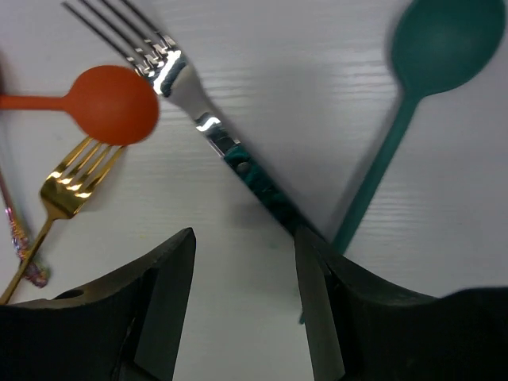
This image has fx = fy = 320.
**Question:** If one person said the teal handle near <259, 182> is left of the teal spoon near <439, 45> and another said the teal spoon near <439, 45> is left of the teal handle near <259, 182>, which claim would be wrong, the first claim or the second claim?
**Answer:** The second claim

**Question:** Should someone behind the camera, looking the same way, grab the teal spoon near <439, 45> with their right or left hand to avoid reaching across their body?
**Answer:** Right

